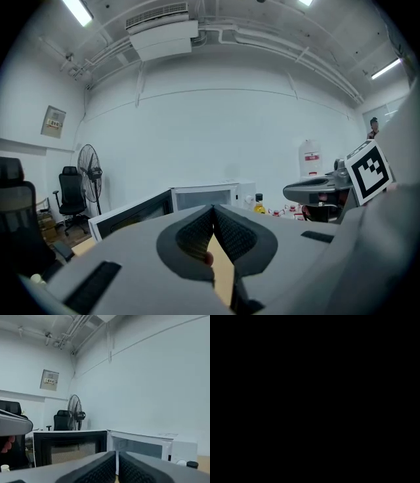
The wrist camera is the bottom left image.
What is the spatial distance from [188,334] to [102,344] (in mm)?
1629

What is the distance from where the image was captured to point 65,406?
113.15 inches

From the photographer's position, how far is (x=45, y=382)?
2.59m

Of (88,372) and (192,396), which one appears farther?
(88,372)

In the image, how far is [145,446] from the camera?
0.61 m

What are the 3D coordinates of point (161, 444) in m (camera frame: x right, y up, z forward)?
(0.203, -0.168, 0.316)

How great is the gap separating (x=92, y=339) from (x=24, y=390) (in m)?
2.14

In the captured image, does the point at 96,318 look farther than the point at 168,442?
Yes

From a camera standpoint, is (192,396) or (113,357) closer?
(192,396)

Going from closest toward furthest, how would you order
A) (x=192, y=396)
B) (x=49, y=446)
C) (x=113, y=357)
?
(x=49, y=446) → (x=192, y=396) → (x=113, y=357)

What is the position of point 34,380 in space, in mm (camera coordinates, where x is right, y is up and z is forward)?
(-1852, 476, 2418)

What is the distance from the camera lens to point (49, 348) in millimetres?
2663

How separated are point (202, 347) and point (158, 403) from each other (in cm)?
72.7

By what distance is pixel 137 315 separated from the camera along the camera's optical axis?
1379mm

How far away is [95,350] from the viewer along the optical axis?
2.22 meters

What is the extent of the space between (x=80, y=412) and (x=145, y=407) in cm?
115.5

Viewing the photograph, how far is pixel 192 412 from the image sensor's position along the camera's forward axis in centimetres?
68.0

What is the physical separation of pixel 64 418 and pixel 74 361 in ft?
5.77

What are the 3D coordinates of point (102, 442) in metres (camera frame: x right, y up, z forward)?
(-0.017, -0.226, 0.500)

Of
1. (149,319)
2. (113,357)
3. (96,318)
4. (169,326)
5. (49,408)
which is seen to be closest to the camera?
(169,326)

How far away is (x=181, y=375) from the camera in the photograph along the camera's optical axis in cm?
79.8

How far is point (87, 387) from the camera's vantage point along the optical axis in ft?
7.31

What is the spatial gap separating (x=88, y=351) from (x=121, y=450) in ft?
8.39
